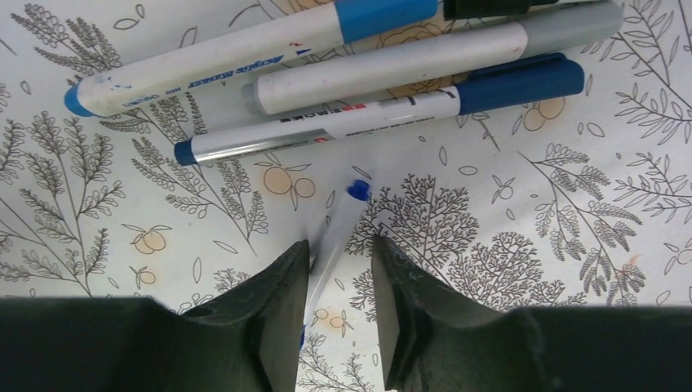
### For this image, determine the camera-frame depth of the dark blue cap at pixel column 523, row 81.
Looking through the camera, the dark blue cap at pixel column 523, row 81 is about 11.5 centimetres away.

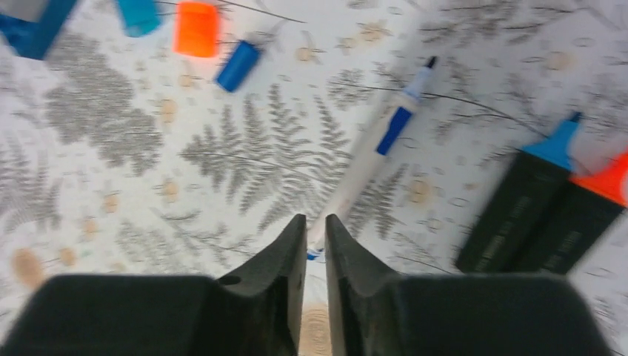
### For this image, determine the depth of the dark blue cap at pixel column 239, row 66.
Looking through the camera, the dark blue cap at pixel column 239, row 66 is about 19.7 centimetres away.

